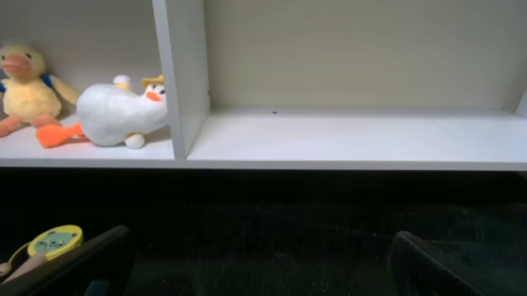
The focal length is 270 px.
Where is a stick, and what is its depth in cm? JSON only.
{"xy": [48, 245], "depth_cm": 29.2}
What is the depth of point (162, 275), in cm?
28.0
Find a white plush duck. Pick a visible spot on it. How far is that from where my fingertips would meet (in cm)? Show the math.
Where the fingertips would meet: at (262, 233), depth ~ 9.9 cm
White plush duck: at (119, 115), depth ~ 32.3 cm
Ahead = object depth - fingertip depth = 32.3 - 9.9 = 22.4 cm
Right of the fingertips ~ -17.2 cm
Down from the fingertips ~ -7.3 cm
Total distance = sqrt(ahead**2 + right**2 + down**2) = sqrt(22.4**2 + (-17.2)**2 + (-7.3)**2) = 29.2 cm
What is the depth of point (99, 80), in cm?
43.8
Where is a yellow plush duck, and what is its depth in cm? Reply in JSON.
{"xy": [25, 81], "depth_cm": 37.1}
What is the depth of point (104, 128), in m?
0.325
